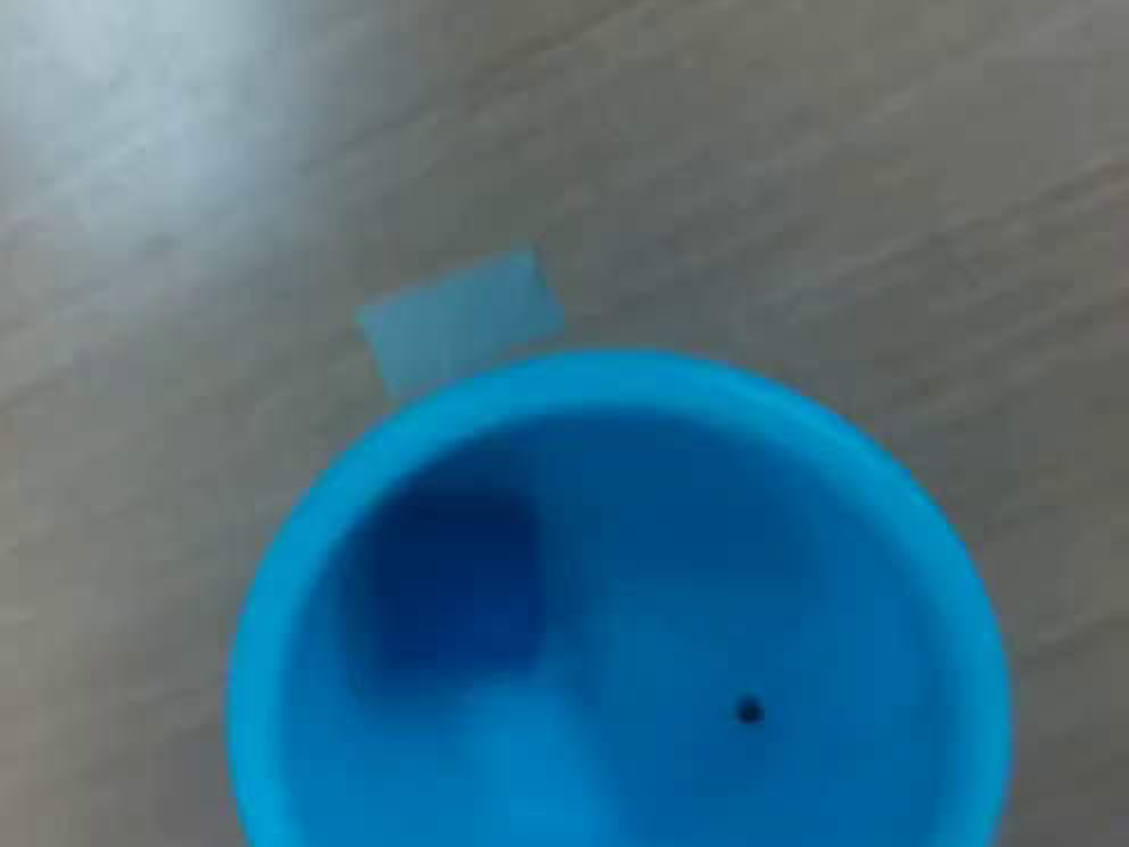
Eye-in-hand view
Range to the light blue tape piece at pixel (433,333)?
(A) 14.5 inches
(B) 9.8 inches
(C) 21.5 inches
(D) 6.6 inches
(B) 9.8 inches

